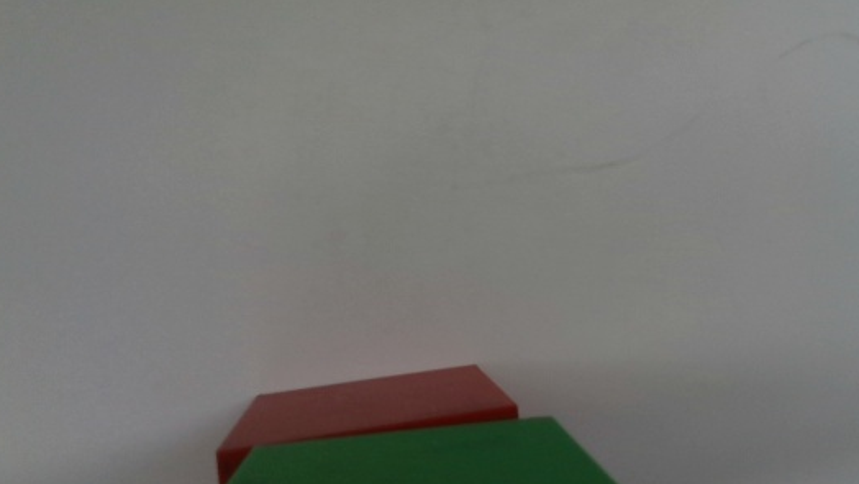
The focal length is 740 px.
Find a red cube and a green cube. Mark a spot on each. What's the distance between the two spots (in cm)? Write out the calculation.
Red cube: at (364, 415), depth ≈ 13.7 cm
Green cube: at (425, 479), depth ≈ 10.6 cm
Difference in the image plane ≈ 1.5 cm
Depth difference = 13.7 − 10.6 = 3.1 cm
Total distance = √(difference in the image plane² + depth difference²) = √(1.5² + 3.1²) = 3.4 cm
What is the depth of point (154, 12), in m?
0.16
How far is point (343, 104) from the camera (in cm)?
16.1
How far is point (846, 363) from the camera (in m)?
0.18
